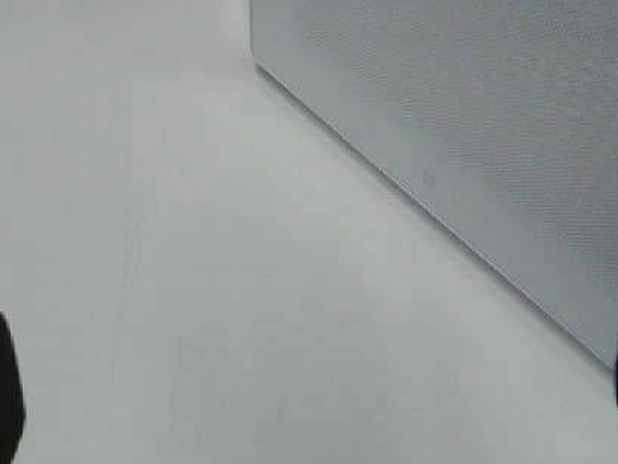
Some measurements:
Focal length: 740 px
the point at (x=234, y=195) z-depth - 468 millimeters
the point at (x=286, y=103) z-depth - 520 millimeters
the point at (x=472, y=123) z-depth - 382 millimeters
